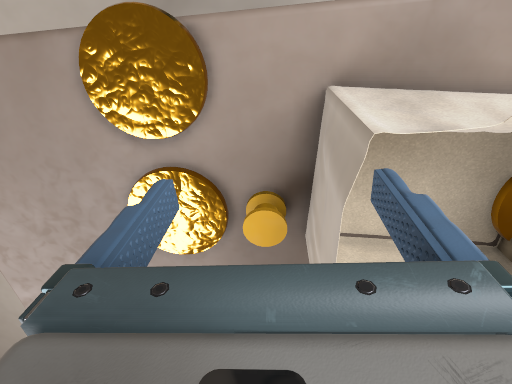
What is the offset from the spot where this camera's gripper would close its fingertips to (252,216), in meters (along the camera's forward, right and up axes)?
(0.277, -0.014, -0.039)

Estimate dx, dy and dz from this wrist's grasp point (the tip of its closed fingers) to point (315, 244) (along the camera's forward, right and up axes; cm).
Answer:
(25.3, 7.8, -7.8)

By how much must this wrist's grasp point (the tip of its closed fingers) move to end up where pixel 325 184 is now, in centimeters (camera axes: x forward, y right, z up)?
(19.5, 7.8, 0.8)

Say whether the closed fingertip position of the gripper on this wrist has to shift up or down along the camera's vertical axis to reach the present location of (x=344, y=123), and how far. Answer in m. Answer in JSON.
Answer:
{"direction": "up", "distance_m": 0.067}

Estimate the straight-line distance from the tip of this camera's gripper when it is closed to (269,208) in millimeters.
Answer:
278

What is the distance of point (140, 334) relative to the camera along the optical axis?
0.062 m

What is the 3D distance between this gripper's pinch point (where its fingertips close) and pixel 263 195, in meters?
0.316

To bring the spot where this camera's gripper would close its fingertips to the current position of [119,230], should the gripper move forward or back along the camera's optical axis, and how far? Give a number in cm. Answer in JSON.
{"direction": "back", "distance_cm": 4.4}

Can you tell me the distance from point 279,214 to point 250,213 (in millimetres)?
45

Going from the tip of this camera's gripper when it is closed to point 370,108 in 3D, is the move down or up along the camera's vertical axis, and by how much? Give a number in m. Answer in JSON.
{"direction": "up", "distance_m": 0.083}

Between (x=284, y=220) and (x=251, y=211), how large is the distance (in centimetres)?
5.3

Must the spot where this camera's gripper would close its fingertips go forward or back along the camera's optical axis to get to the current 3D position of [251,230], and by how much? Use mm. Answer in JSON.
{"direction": "forward", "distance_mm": 290}

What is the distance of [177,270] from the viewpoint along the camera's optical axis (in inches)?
3.06

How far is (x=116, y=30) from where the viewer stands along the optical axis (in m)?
0.373

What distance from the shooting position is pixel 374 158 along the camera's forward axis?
0.446m

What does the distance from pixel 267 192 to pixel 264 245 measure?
0.289ft

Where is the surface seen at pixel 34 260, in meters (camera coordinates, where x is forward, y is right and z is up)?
(0.602, -0.465, -0.144)

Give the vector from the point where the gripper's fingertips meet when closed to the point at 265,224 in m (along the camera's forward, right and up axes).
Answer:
(0.282, 0.006, -0.052)

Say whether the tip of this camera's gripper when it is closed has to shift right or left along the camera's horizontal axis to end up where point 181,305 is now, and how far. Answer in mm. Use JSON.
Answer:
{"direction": "left", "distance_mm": 26}

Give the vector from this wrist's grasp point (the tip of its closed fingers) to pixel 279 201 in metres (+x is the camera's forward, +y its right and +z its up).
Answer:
(0.319, 0.031, -0.017)
